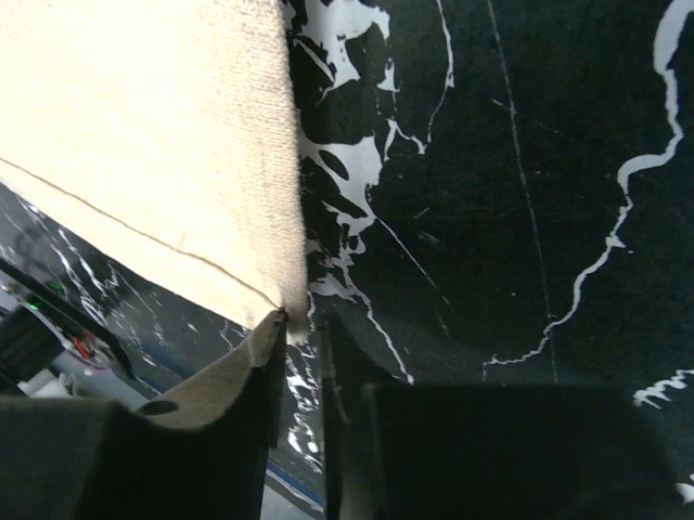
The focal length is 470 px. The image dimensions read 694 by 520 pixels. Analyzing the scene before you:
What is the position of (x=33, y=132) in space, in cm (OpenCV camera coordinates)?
(-13.4, -5.4, 19.3)

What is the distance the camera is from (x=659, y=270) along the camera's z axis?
92 mm

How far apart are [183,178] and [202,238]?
2.5cm

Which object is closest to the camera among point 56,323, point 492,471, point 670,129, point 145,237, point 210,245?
point 492,471

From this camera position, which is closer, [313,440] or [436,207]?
[436,207]

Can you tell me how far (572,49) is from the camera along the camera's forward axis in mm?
76

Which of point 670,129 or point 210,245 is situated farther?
point 210,245

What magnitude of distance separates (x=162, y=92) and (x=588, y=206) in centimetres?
11.2

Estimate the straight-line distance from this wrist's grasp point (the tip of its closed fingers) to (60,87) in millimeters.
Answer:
118

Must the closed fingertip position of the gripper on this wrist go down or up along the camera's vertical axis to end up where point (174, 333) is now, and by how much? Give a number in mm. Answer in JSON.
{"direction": "down", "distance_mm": 26}

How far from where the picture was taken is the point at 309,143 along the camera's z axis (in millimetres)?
120

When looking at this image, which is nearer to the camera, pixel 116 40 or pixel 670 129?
pixel 670 129

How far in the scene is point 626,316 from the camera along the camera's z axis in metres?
0.103

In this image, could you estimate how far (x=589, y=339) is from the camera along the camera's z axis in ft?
0.369

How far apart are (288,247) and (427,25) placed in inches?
2.86

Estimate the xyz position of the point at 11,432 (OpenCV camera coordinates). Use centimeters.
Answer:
(-2.3, 1.2, 3.0)

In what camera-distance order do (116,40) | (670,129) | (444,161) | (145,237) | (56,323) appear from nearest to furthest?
(670,129) < (444,161) < (116,40) < (145,237) < (56,323)

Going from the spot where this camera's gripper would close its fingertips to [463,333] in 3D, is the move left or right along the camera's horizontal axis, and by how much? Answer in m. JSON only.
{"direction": "right", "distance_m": 0.048}

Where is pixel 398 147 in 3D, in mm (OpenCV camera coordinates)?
(11, -25, 107)

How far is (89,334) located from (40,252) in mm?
102

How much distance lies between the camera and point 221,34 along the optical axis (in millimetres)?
106

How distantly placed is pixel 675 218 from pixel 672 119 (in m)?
0.019

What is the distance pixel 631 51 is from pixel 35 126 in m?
0.209

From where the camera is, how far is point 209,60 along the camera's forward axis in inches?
4.43

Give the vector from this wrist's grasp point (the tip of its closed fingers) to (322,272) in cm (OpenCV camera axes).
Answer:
(0.7, -1.5, 0.5)

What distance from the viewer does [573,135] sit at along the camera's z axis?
0.085 m

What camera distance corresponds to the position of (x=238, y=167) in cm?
13.1
